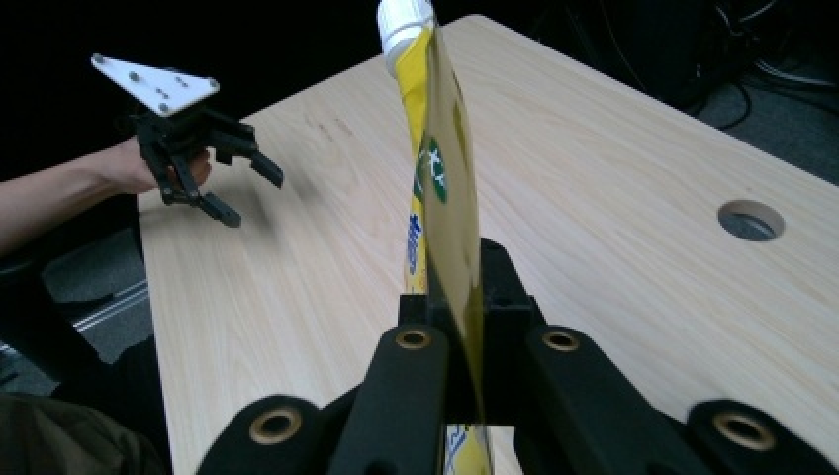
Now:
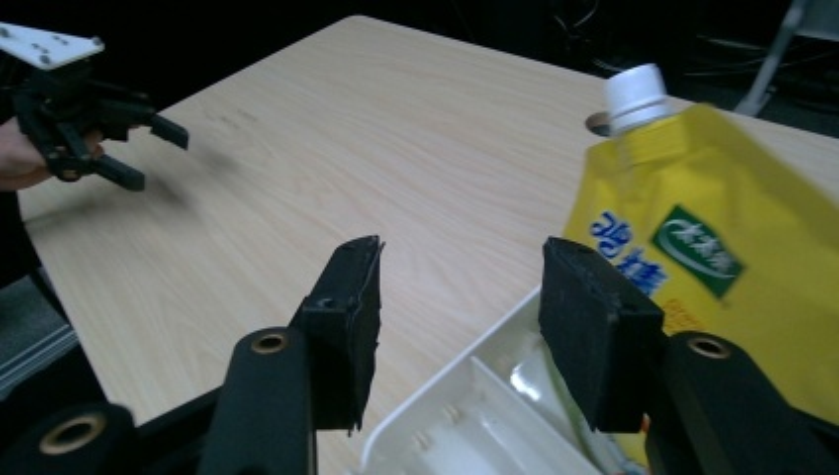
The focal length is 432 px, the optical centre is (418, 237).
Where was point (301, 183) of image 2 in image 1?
[379, 223]
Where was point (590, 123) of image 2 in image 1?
[724, 212]
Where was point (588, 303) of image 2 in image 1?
on the gripper
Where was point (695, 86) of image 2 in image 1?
out of view
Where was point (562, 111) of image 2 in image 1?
[691, 188]
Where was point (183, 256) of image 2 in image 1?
[255, 283]
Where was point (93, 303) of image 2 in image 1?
[174, 315]
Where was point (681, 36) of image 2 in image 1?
out of view
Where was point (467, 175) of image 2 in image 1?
[556, 254]
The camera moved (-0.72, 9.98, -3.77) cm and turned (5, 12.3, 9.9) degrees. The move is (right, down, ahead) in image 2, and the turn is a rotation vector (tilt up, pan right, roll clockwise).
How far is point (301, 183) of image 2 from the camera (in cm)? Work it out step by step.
In image 1: (379, 223)
Lens distortion: small
Corrected for the turn = (379, 223) rotated by (-5, -12.3, -9.9) degrees = (284, 276)
Parallax in y = 276 − 183 = 93 px
Pixels from centre = 276 − 237 = 39 px
Depth = (focal length × move down − pixels from centre × move ahead) ÷ parallax = (432 × 9.98 − 39 × (-3.77)) ÷ 93 = (4311.36 − (-147.03)) ÷ 93 = 4458.39 ÷ 93 = 47.9 cm
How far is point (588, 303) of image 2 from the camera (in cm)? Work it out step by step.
In image 1: it moves with the camera, so can't triangulate
Depth by eye ≈ 7.7 cm
